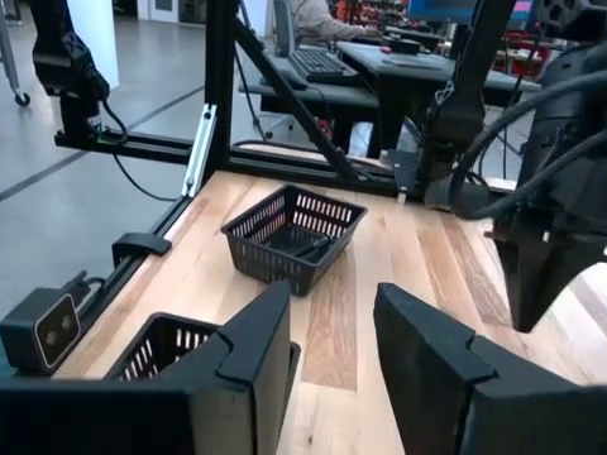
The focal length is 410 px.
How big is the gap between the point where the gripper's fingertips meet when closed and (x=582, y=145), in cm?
22.3

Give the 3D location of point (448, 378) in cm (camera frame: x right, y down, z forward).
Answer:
(2.3, 2.4, 6.4)

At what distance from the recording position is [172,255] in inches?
18.05

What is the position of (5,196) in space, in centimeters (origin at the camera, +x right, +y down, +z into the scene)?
(-167.7, -17.5, 225.6)

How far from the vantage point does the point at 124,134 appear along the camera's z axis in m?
0.730

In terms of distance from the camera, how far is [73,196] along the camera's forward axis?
2357 millimetres

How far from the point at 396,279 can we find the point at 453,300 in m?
0.065

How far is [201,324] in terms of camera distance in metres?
0.299

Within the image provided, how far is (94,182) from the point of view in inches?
100.44

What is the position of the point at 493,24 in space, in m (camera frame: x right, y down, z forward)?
(0.241, -0.258, 0.525)

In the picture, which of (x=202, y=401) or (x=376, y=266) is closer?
(x=202, y=401)

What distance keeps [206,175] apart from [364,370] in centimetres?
43.4

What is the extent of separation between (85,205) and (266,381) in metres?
2.537

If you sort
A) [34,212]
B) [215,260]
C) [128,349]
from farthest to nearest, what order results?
[34,212] → [215,260] → [128,349]

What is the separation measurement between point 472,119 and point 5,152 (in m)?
3.205

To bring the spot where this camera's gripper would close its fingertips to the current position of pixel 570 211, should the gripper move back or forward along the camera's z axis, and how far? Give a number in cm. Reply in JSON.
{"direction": "forward", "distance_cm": 14.4}

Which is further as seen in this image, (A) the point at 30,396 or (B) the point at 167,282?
(B) the point at 167,282

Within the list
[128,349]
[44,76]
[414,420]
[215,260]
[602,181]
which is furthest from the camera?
[44,76]

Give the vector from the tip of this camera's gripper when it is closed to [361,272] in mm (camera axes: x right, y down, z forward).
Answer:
(59, 33, 371)

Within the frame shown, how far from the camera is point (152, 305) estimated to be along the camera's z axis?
383 millimetres

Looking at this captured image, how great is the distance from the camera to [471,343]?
7.1cm

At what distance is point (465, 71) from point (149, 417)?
2.026 feet

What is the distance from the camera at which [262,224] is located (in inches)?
19.28

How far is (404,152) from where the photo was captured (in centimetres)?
80.2

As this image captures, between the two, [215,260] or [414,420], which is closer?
[414,420]

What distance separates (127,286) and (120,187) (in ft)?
7.713

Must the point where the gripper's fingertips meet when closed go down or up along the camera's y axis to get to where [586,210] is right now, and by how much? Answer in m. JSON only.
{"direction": "up", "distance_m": 0.030}
